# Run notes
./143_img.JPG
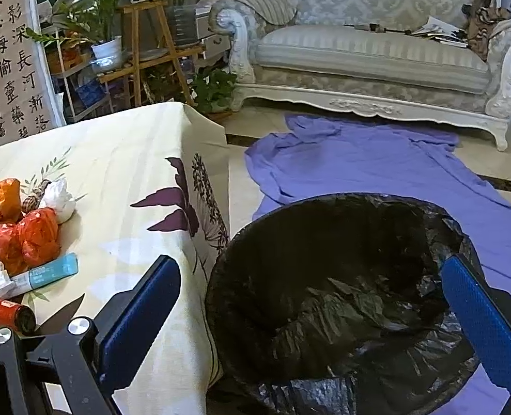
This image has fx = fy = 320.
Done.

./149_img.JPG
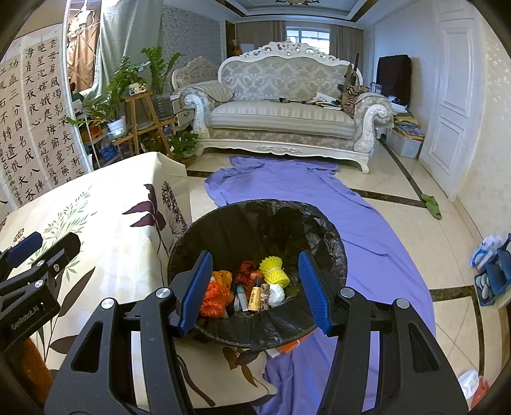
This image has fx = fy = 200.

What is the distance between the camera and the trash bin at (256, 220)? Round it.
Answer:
It's roughly 0.4m from the lens.
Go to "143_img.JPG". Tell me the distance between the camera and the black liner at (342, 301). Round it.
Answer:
0.4m, roughly.
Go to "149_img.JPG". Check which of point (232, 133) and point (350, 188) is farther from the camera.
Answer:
Point (232, 133), it's more distant.
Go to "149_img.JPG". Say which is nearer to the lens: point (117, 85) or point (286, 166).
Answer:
point (117, 85)
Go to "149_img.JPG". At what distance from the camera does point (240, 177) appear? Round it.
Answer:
About 1.5m from the camera.
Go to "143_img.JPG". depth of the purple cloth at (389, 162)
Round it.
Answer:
Somewhere near 1.3m.
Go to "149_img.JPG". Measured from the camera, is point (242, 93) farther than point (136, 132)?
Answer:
yep
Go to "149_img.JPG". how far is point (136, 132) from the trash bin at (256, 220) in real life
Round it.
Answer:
They're about 1.3m apart.
